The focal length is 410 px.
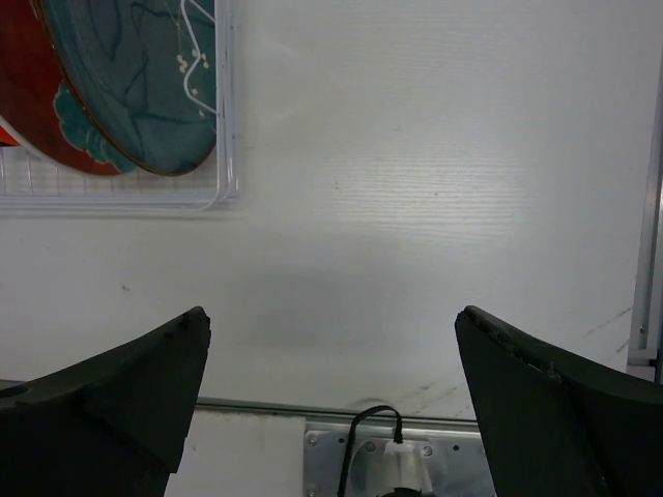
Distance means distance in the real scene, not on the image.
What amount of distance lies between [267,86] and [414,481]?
1.336 feet

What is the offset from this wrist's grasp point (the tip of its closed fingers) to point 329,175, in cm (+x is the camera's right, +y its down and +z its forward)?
(-0.2, -9.9, 27.0)

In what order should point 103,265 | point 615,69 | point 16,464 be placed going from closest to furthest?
point 16,464 → point 615,69 → point 103,265

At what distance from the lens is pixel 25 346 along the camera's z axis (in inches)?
18.24

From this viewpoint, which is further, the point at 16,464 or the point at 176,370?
the point at 176,370

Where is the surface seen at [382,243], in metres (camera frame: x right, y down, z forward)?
(0.050, -0.006, 0.421)

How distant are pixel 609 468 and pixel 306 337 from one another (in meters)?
0.382

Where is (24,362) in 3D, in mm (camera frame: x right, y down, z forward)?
(-353, 130, 465)

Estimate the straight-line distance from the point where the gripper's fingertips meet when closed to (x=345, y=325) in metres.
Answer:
0.290

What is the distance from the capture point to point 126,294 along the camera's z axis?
449 mm

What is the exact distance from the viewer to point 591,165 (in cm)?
39.9

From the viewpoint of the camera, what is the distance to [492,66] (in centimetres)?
39.7

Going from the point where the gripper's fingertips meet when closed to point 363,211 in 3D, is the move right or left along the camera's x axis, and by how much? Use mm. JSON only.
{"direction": "right", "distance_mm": 32}

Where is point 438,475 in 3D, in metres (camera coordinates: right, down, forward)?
(0.105, 0.227, 0.406)

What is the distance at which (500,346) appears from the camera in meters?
0.109

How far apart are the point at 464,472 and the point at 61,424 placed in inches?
16.66

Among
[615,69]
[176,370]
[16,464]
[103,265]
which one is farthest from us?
[103,265]

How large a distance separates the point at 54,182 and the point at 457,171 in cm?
42.9

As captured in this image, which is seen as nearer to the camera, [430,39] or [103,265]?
[430,39]

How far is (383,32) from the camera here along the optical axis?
1.319 ft

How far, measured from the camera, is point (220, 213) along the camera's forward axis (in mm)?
432

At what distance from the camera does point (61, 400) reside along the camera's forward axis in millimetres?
70

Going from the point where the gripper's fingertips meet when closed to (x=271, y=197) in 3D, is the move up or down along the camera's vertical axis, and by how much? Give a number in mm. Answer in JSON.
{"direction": "up", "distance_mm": 77}

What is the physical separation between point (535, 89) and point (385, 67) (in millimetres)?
147

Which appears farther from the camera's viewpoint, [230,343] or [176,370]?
[230,343]

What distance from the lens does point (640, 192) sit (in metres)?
0.398

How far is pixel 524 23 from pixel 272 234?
0.322 metres
